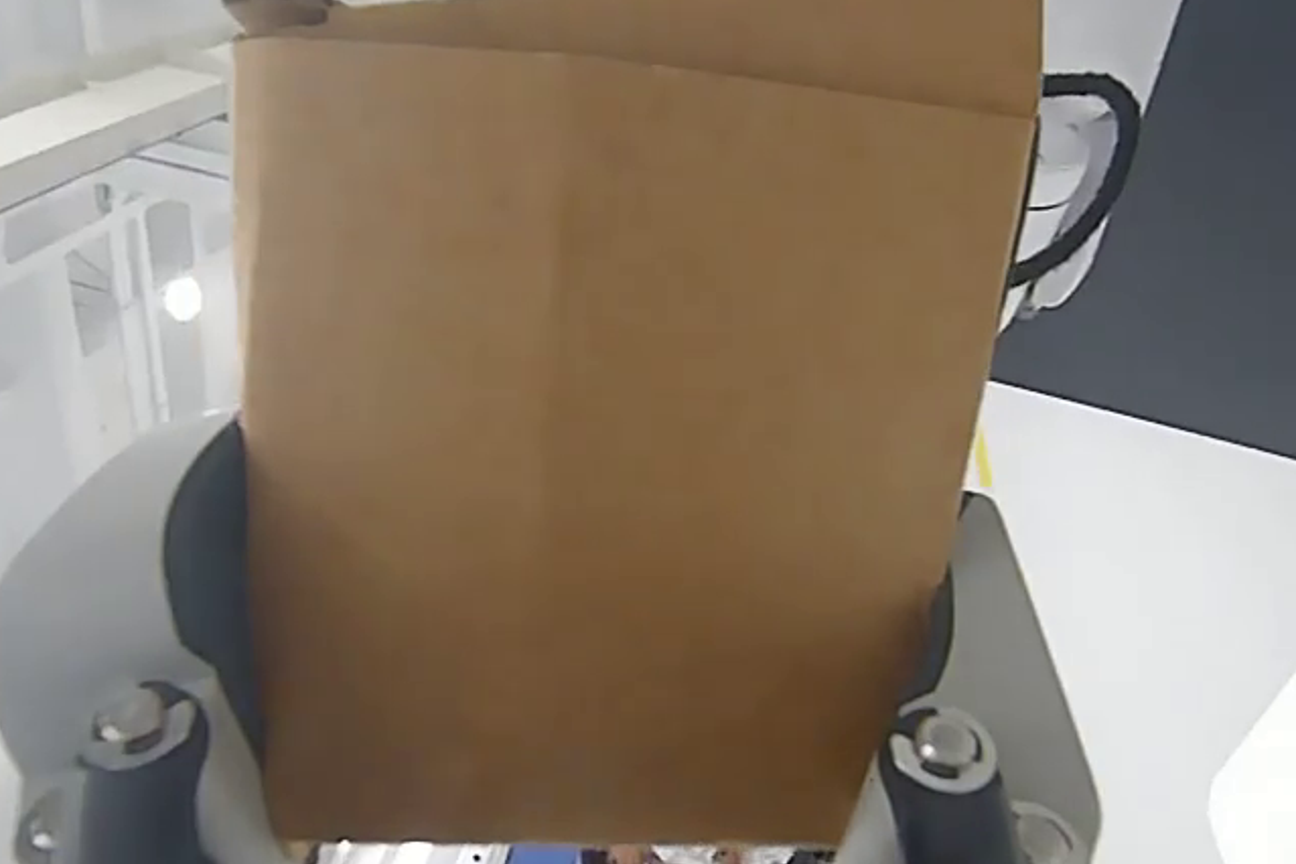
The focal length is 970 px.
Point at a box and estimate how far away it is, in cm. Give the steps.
Pixel: (623, 297)
Endpoints: (243, 426), (979, 395)
Size in the image = sqrt((979 - 243)**2 + (426 - 395)**2) = 737 px
Real size ~ 7.8 cm
Distance = focal length * real size / size in the image = 970 * 7.8 / 737 = 10.3 cm
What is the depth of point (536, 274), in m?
0.098
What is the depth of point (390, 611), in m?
0.106
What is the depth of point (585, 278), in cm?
9.8
